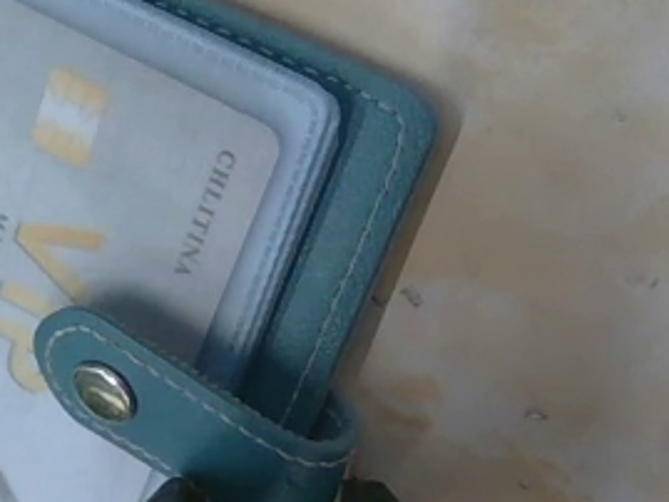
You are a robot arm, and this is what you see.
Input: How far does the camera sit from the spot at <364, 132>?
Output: I'd say 0.133 meters.
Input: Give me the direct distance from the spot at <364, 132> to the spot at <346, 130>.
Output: Around 0.002 meters.
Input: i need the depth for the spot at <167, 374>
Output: Its depth is about 0.136 meters.
